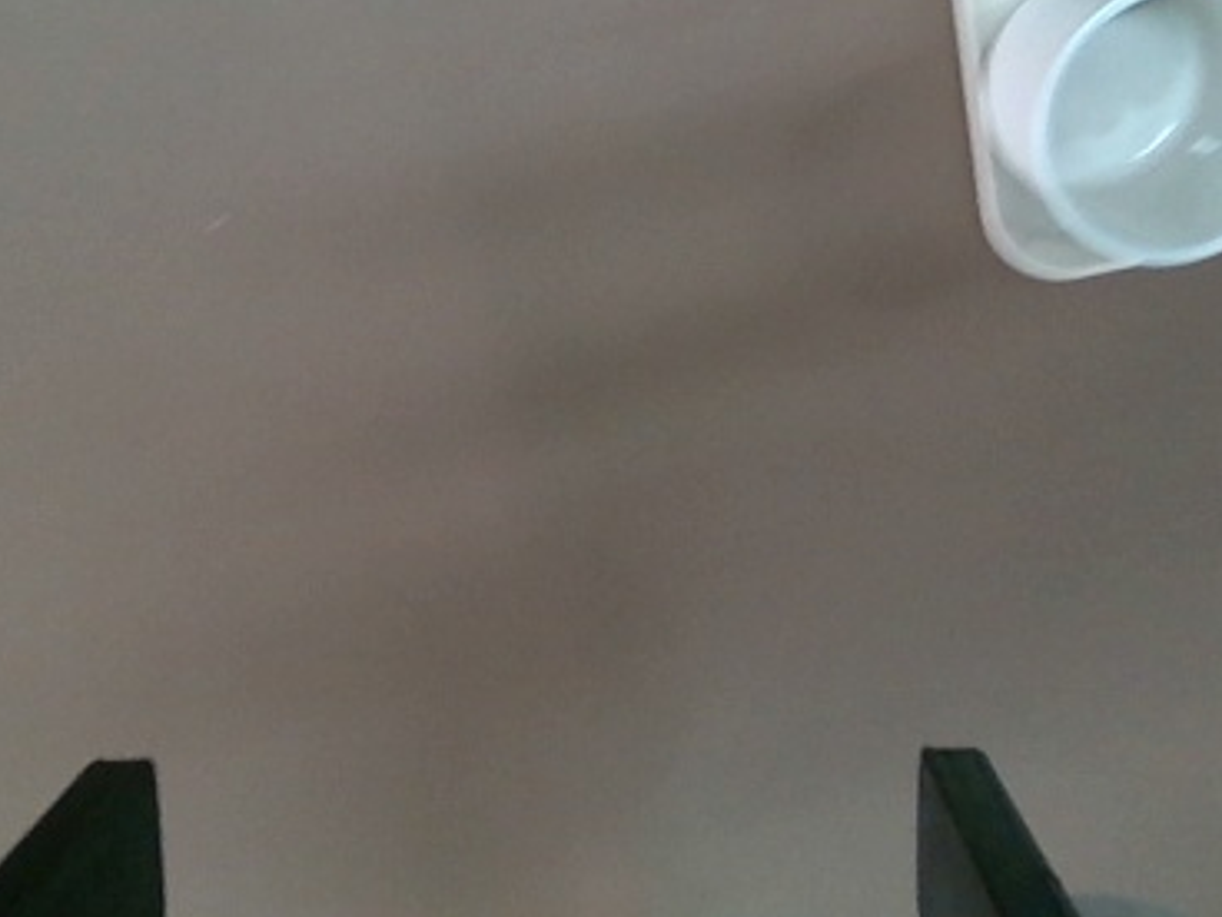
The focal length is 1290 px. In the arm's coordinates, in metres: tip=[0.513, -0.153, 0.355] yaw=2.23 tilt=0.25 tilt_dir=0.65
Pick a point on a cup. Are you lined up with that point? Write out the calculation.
Cup: at (1153, 98)
Where the gripper would land: (599, 156)
Error right in the image ≈ 0.216 m
Error up in the image ≈ 0.019 m
Image right, in the arm's axes = (cos(yaw), sin(yaw)) = (cos(2.23), sin(2.23)) = (-0.612, 0.790)
Image up, in the arm's axes = (-sin(yaw), cos(yaw)) = (-0.790, -0.612)
Move = error right × image right + error up × image up = 0.216 × (-0.612, 0.790) + 0.019 × (-0.790, -0.612) = (-0.147, 0.159) m
Target = tip + move = (0.513, -0.153) + (-0.147, 0.159) = (0.366, 0.006) m
Length of the move = √((-0.147)² + 0.159²) = 0.217 m
Lined up (within 0.02 m)? 0.217 ≥ 0.02, so no
